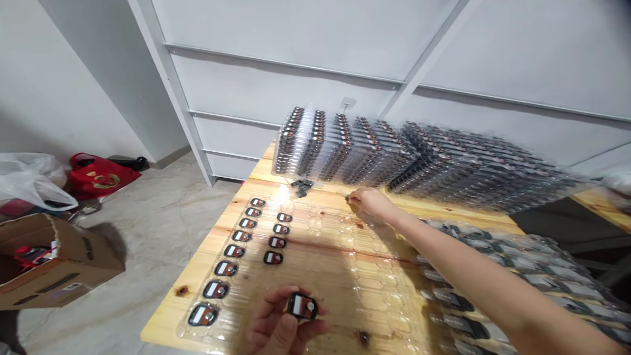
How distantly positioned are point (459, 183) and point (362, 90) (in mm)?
536

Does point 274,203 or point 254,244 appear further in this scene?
point 274,203

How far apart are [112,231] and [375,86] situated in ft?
5.623

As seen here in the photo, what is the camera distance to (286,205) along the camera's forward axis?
0.406 meters

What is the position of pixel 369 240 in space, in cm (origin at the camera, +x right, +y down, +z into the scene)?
(11.6, 18.5, 39.6)

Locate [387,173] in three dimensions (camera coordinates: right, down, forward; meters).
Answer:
(0.186, -0.014, 0.484)

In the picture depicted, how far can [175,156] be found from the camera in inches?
51.79

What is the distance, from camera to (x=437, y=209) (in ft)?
1.780

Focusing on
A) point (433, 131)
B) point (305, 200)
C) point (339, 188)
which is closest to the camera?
point (305, 200)

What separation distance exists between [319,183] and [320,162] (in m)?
0.094

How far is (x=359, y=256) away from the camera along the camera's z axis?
35.9 centimetres

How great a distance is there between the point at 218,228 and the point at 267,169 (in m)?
0.262

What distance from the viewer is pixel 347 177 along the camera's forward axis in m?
0.521

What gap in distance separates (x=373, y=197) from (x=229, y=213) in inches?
12.56

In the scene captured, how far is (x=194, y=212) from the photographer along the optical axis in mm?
1070

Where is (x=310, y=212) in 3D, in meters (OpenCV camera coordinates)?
(-0.015, 0.113, 0.411)

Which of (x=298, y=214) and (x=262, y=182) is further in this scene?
(x=262, y=182)

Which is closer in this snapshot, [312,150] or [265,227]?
[265,227]

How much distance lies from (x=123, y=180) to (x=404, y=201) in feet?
5.795

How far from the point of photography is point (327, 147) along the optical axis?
0.422 m

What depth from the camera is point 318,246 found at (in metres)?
0.347

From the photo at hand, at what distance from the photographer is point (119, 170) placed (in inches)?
39.94

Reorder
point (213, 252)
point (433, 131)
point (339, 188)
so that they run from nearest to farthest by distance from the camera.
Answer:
point (213, 252), point (339, 188), point (433, 131)
